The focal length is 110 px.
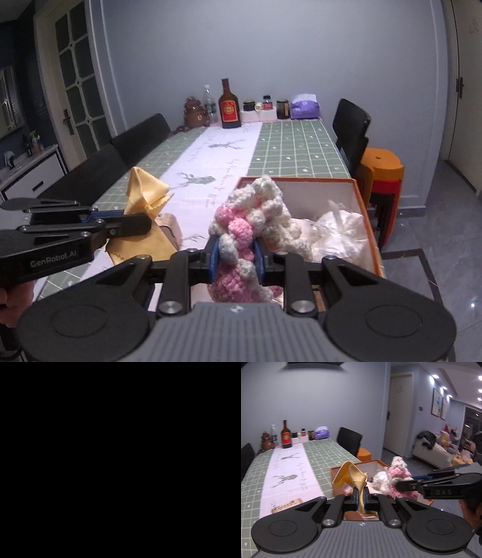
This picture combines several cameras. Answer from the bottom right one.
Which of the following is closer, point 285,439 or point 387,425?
point 285,439

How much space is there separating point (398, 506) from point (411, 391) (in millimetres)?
2724

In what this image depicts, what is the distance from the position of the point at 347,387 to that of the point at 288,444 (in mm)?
883

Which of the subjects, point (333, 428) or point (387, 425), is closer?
point (333, 428)

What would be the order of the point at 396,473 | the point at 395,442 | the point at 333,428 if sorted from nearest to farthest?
the point at 396,473, the point at 333,428, the point at 395,442

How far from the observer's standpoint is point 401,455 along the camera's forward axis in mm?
2673

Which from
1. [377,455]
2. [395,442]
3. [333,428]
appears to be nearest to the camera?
[333,428]

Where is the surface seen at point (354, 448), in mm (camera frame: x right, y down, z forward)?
(-54, -109, 842)

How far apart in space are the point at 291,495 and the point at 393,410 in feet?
9.402

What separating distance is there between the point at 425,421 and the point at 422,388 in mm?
849

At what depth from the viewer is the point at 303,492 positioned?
0.418 m

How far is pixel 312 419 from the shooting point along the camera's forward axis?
103.3 cm

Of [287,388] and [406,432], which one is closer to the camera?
[287,388]

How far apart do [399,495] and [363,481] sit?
0.290 ft

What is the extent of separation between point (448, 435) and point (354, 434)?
296.3cm

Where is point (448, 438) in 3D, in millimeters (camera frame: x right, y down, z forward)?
(2441, -694, 2419)

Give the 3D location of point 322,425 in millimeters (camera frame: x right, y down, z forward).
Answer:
(-435, -401, 1123)

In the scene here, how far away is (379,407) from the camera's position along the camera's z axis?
144.0cm

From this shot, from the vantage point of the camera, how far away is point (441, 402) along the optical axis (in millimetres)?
2561

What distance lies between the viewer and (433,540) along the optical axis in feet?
0.122

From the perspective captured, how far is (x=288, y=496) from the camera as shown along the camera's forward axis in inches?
14.83

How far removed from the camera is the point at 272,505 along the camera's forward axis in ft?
1.027

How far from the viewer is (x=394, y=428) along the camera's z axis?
2.698 metres
